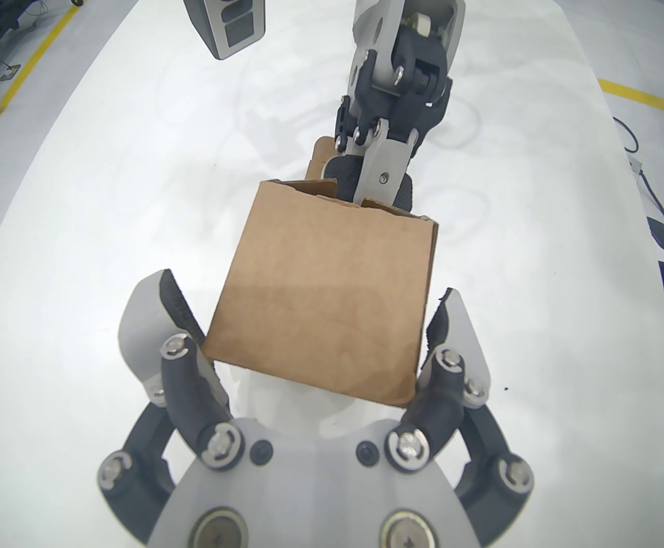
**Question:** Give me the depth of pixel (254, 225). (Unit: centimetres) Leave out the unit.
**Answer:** 10.8

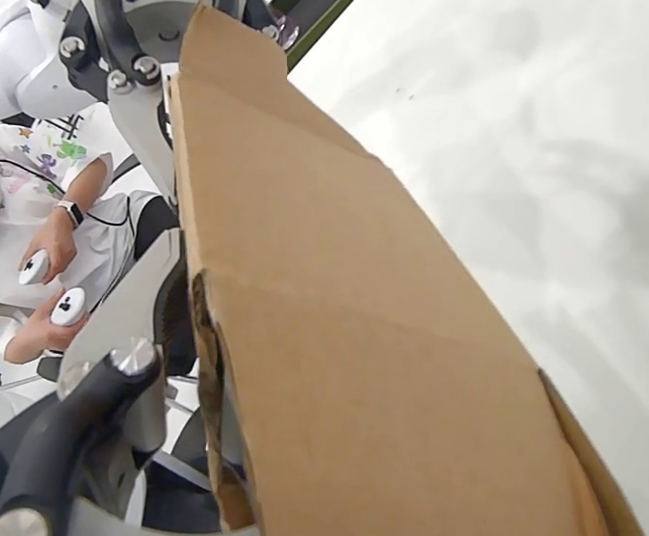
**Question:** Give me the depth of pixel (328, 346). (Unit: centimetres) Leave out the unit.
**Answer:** 8.1

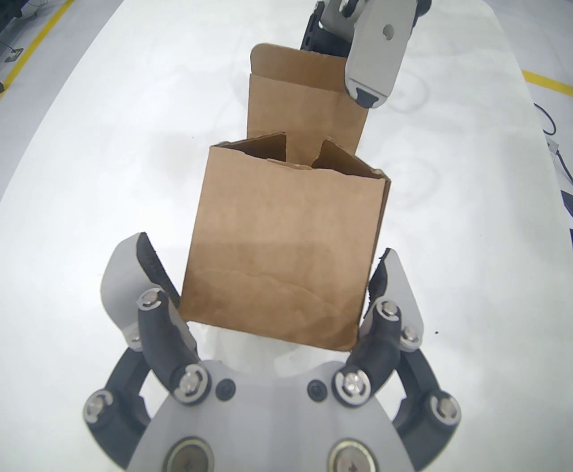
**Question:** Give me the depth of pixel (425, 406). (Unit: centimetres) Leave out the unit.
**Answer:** 6.2

